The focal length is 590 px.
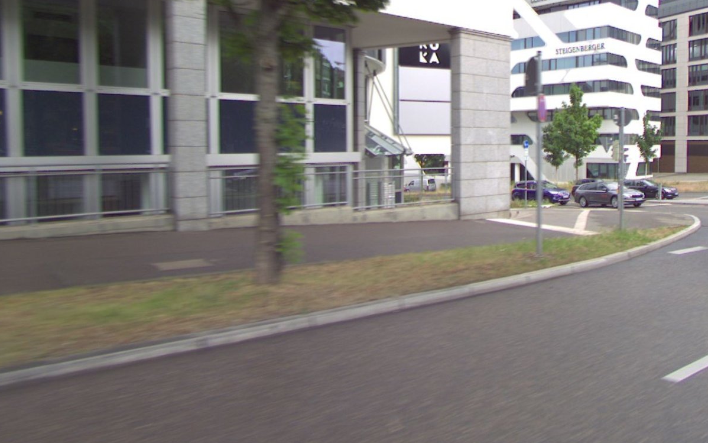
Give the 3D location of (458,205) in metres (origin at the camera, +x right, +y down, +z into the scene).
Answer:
(2.87, -0.42, 15.79)

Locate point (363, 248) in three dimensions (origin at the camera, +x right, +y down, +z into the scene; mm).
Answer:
(195, 438, 10336)

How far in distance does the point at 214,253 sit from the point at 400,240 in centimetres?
355

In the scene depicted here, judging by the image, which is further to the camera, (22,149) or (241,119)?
(241,119)

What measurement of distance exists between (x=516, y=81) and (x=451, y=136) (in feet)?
206

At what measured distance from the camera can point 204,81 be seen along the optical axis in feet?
37.6

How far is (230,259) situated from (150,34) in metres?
6.32

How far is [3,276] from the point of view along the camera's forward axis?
7595 millimetres

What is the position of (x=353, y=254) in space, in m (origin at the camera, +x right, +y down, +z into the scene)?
(0.02, 0.51, 9.71)

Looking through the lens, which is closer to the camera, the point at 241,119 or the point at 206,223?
the point at 206,223

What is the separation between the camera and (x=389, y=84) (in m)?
27.3

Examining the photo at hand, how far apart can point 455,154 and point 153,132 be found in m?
7.51

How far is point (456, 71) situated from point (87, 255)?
10.2 metres

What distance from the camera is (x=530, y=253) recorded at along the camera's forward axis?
8.78m

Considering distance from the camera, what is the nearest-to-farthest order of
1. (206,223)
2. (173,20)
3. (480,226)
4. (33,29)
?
(173,20)
(206,223)
(480,226)
(33,29)

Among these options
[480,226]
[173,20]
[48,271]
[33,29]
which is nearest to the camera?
[48,271]

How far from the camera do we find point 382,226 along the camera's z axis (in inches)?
518

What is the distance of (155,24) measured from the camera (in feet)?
42.1

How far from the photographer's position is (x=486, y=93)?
1591 cm

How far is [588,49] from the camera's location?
6518cm

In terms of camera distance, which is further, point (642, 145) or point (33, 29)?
point (642, 145)

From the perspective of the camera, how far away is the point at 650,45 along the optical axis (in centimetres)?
6944

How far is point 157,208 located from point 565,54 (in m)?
66.3
